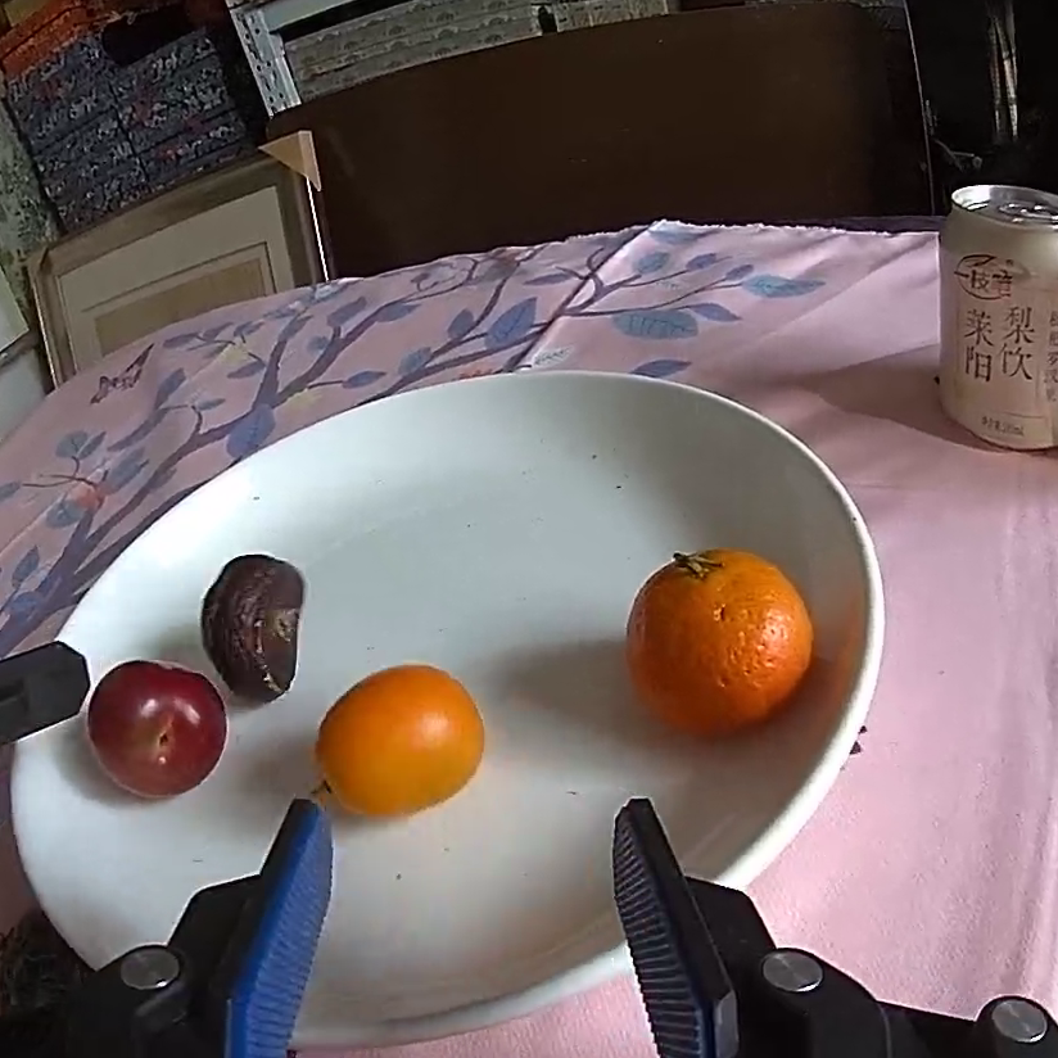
If a tool sweeps the dark passion fruit @ (251, 627) rightward in the camera image, does the dark passion fruit @ (251, 627) get closer to the drink can @ (1012, 317)?

yes

For a viewer looking at a mirror reflection of this photo, which item sits on the left-hand side, the drink can @ (1012, 317) or the smooth orange fruit @ (399, 741)?

the drink can

A horizontal scan of the image sees the smooth orange fruit @ (399, 741) before the mandarin @ (717, 637). At which edge, right or left, does the scan finish?

right

For a person standing where the camera is and facing the same way, which hand, right or left, is farther from the dark passion fruit @ (251, 627)?

right

To slip past the white plate @ (727, 464) without contact, should the gripper travel along the left or right part of the frame?

left

